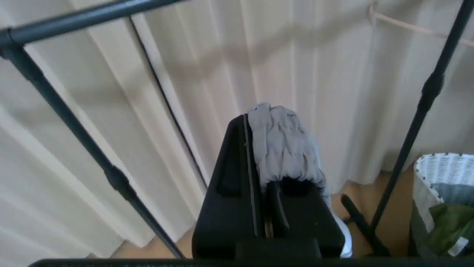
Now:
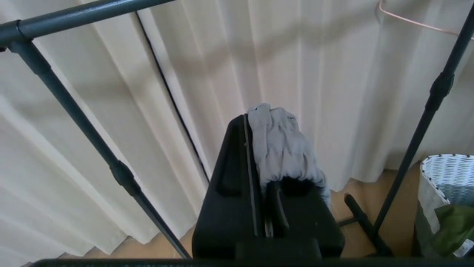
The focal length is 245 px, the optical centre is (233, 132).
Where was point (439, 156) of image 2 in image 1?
[432, 155]
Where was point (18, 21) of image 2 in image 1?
[10, 28]
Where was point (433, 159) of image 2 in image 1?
[427, 158]
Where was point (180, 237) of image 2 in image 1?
[176, 240]
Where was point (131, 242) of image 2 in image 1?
[128, 246]
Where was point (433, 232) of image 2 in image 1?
[428, 231]
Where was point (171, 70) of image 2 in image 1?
[165, 74]
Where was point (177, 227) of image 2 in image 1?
[174, 230]
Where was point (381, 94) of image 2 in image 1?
[375, 95]
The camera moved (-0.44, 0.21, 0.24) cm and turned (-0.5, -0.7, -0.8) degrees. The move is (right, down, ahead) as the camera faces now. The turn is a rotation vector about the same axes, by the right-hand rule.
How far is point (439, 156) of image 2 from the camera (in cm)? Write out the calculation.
In image 1: (432, 155)
Lens distortion: small
With the camera's turn undone = (432, 155) rotated by (0.5, 0.7, 0.8) degrees = (437, 156)
Shift in x = 437 - 439 = -2 px, too small to triangulate
Estimated depth: about 80.2 cm
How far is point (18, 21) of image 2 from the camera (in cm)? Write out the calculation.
In image 1: (10, 28)
Lens distortion: small
With the camera's turn undone = (10, 28) rotated by (0.5, 0.7, 0.8) degrees = (16, 24)
Shift in y = 24 - 21 = 3 px, too small to triangulate
Estimated depth: about 30.4 cm
